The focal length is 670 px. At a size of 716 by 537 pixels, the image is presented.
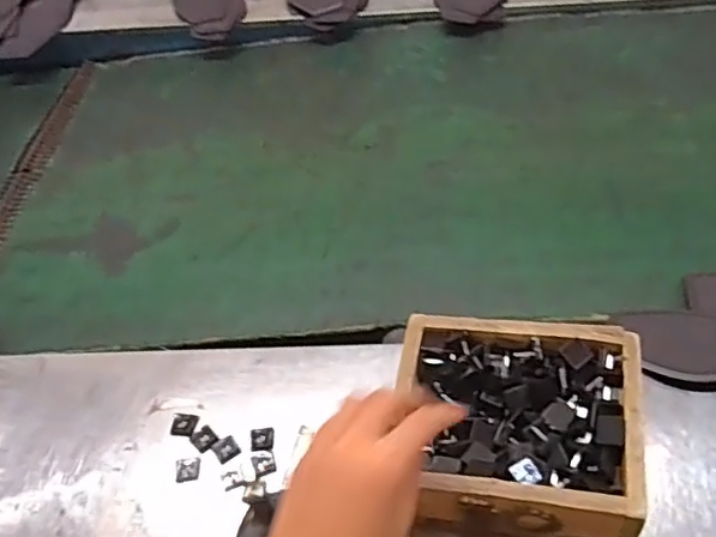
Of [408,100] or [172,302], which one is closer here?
[172,302]

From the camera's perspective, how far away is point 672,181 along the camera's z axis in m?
0.710

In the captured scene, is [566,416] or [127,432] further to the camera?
[127,432]

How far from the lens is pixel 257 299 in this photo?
2.289ft

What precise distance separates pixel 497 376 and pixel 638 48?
1.927 ft

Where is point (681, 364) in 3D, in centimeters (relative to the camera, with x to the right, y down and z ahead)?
(26.6, 7.9, 52.6)

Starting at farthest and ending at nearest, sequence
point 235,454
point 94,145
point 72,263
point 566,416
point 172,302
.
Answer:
point 94,145, point 72,263, point 172,302, point 235,454, point 566,416

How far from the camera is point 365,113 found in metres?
0.860

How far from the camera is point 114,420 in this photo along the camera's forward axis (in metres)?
0.586

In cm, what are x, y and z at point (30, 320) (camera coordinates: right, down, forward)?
(-34.2, 5.7, 74.2)

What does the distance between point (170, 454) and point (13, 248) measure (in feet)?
1.308

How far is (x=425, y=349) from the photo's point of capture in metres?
0.530

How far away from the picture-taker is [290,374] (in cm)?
59.0

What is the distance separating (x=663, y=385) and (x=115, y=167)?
2.287 feet

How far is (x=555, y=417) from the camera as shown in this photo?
1.593 ft

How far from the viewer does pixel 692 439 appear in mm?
497

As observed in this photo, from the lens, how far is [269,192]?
0.798m

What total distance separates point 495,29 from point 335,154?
334 millimetres

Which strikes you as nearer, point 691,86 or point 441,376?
point 441,376

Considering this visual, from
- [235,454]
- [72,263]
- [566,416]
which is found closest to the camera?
[566,416]

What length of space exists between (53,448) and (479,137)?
543 millimetres

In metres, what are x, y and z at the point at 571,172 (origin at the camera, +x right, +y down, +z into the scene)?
(0.240, -0.107, 0.736)

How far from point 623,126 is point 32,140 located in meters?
0.760
